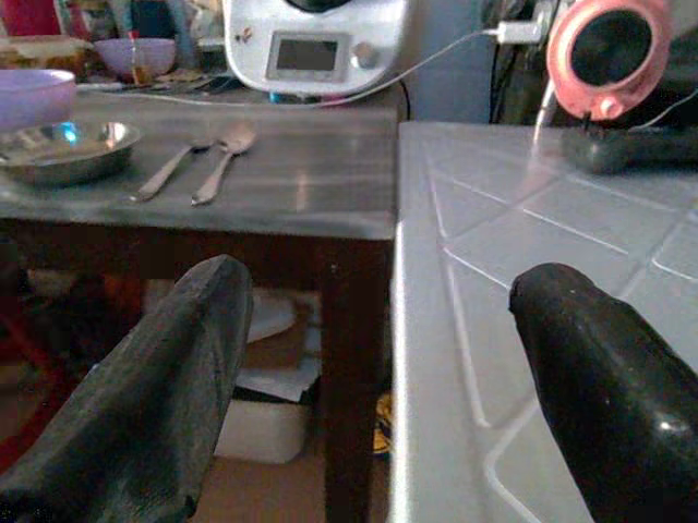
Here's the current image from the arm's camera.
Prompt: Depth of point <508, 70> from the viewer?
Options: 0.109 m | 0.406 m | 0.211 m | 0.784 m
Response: 0.784 m

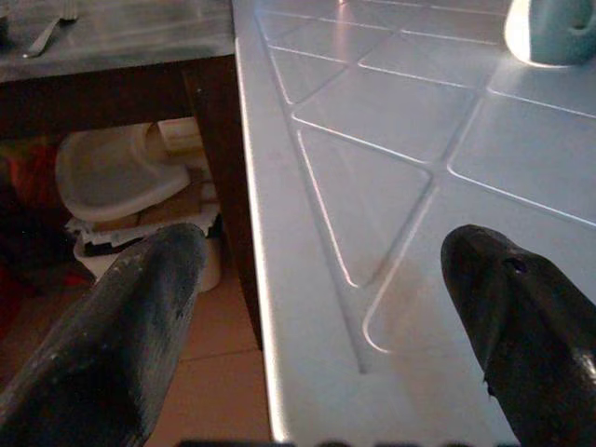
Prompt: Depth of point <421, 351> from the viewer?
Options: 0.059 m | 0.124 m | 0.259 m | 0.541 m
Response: 0.124 m

